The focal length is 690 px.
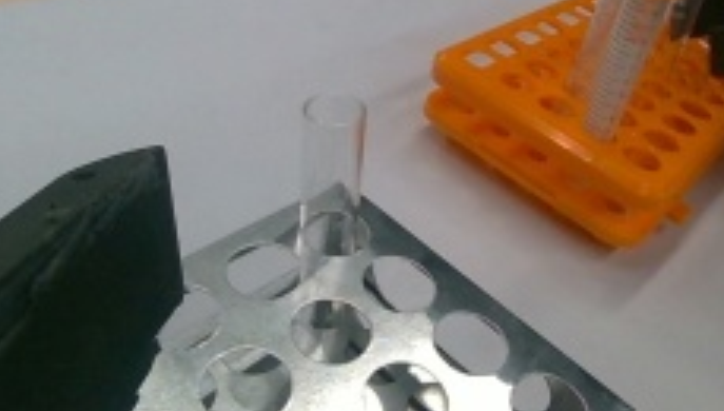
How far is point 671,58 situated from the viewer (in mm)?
365

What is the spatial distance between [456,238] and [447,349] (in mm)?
60

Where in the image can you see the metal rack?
[374, 396]

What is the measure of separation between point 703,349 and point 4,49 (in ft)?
1.138

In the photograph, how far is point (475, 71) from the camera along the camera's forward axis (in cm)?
31.2

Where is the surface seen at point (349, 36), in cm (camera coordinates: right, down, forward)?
(-0.7, -10.2, 41.3)

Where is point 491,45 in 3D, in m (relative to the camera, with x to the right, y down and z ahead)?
(0.066, -0.081, 0.340)

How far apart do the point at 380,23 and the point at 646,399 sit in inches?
10.94

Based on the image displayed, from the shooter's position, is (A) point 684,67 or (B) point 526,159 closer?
(B) point 526,159

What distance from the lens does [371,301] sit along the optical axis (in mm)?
170

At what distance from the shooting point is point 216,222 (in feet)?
0.935

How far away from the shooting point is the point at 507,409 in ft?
0.505

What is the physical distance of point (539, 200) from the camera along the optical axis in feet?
1.075

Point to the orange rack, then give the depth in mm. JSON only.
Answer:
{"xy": [595, 150], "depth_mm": 281}

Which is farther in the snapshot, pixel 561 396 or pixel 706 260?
pixel 706 260

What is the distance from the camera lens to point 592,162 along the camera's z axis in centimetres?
27.8

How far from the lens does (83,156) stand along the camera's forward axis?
300 millimetres

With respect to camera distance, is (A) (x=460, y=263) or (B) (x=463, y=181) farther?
(B) (x=463, y=181)

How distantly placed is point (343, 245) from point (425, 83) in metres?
0.227
